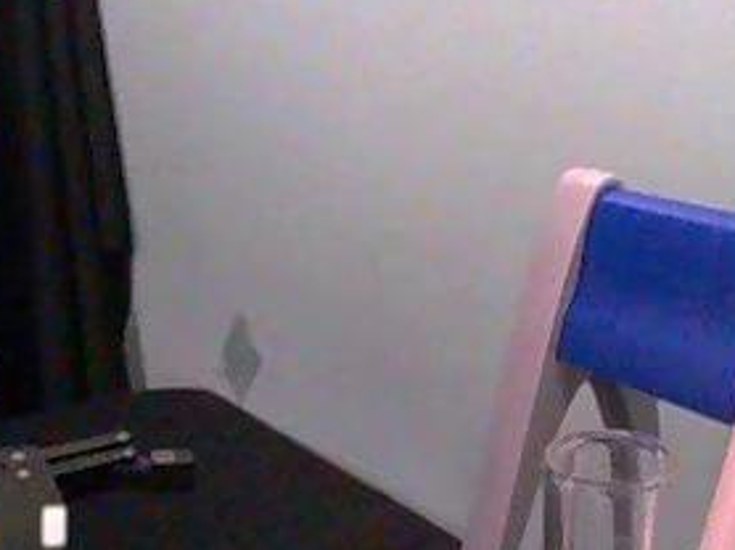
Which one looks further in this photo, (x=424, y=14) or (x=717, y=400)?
(x=424, y=14)

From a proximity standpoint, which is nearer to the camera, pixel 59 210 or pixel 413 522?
pixel 413 522

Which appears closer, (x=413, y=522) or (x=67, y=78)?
(x=413, y=522)

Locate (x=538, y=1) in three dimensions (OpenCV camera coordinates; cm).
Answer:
(9.0, -14.3, 55.5)

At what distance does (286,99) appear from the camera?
0.776m

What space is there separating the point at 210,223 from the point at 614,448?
79.7cm

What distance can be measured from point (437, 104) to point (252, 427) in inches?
13.45

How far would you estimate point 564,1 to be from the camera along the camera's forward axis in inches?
21.27

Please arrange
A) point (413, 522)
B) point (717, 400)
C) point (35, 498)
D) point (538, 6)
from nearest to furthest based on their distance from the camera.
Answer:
point (717, 400) < point (35, 498) < point (538, 6) < point (413, 522)

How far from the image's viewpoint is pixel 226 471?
2.558ft

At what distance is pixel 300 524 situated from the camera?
691 mm

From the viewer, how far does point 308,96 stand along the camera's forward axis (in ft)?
2.468

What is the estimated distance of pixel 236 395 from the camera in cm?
91.4

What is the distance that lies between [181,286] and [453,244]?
0.391m

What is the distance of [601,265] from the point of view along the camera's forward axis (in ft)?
1.258

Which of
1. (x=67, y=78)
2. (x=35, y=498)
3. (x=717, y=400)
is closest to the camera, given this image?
(x=717, y=400)

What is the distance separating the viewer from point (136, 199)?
3.322 ft

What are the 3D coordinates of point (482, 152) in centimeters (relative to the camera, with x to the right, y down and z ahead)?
(6.7, -7.0, 60.9)

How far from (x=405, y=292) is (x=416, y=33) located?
163 mm

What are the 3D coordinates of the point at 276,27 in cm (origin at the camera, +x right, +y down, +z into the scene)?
(-6.0, -17.1, 77.3)

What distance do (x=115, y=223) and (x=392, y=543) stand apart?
0.487m

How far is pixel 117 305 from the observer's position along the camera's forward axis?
105.3 centimetres

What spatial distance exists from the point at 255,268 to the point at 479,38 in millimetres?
323
